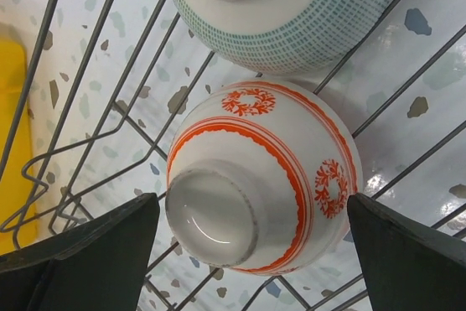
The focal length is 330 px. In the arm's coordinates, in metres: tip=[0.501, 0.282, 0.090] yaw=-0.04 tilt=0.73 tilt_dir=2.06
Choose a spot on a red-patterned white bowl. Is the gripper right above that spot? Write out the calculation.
Red-patterned white bowl: at (266, 169)
Where the gripper would land: (251, 197)
Offset right in the image ≈ 0.012 m
Offset up in the image ≈ 0.019 m
Image right, in the arm's axes = (cos(yaw), sin(yaw)) = (cos(-0.04), sin(-0.04)) = (0.999, -0.040)
Image up, in the arm's axes = (-sin(yaw), cos(yaw)) = (0.040, 0.999)
Move = offset right × image right + offset up × image up = 0.012 × (0.999, -0.040) + 0.019 × (0.040, 0.999) = (0.013, 0.019) m
Target = tip + move = (0.501, 0.282) + (0.013, 0.019) = (0.514, 0.301) m
Distance to move = √(0.013² + 0.019²) = 0.023 m
Lined up (within 0.02 m)? 0.023 ≥ 0.02, so no
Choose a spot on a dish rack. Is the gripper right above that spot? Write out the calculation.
Dish rack: at (64, 215)
Where the gripper would land: (251, 197)
Offset right in the image ≈ -0.247 m
Offset up in the image ≈ -0.088 m
Image right, in the arm's axes = (cos(yaw), sin(yaw)) = (cos(-0.04), sin(-0.04)) = (0.999, -0.040)
Image up, in the arm's axes = (-sin(yaw), cos(yaw)) = (0.040, 0.999)
Move = offset right × image right + offset up × image up = -0.247 × (0.999, -0.040) + (-0.088) × (0.040, 0.999) = (-0.250, -0.078) m
Target = tip + move = (0.501, 0.282) + (-0.250, -0.078) = (0.251, 0.204) m
Distance to move = √((-0.250)² + (-0.078)²) = 0.262 m
Lined up (within 0.02 m)? 0.262 ≥ 0.02, so no
